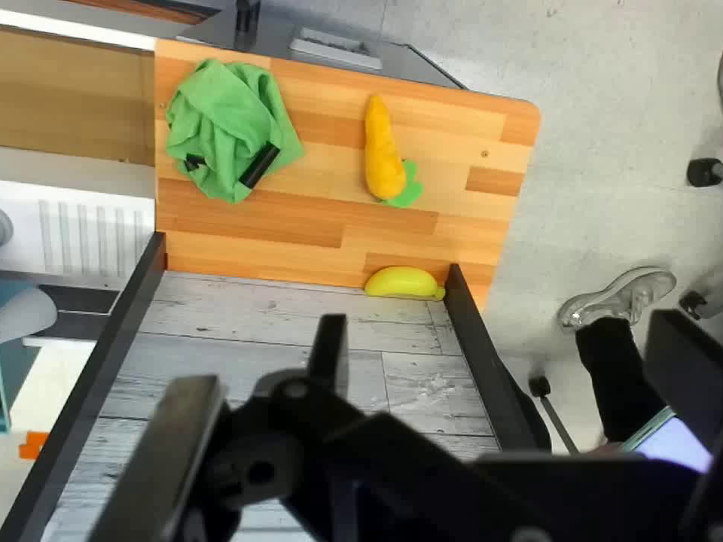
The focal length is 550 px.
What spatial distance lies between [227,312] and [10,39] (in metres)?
0.359

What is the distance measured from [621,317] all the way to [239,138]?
1.086 metres

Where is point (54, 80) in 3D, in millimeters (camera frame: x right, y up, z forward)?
(-330, 206, 628)

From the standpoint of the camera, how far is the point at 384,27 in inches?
39.90

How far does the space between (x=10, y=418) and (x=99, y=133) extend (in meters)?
0.323

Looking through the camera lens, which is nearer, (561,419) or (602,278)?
(602,278)

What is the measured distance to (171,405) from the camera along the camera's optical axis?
109 millimetres

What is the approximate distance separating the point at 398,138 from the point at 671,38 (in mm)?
803

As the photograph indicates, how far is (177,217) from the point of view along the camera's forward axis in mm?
618

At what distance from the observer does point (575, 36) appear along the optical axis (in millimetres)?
1034

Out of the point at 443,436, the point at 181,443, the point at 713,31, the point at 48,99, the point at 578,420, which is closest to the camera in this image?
the point at 181,443

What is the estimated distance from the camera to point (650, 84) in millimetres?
1085

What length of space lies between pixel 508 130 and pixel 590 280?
849 millimetres

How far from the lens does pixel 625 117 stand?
111.6 cm

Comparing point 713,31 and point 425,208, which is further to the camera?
point 713,31

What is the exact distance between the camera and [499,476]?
0.277ft

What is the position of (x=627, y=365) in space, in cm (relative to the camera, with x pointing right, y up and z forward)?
(56.9, -20.2, 113.9)

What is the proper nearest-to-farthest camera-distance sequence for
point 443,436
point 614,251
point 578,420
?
point 443,436 < point 614,251 < point 578,420

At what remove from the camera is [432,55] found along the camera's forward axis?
1.040 meters

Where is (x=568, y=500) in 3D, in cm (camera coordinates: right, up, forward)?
(3.2, -3.6, 8.3)

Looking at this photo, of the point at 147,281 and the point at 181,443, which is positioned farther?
the point at 147,281

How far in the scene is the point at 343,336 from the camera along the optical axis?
142mm

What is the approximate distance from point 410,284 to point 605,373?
73.3 centimetres
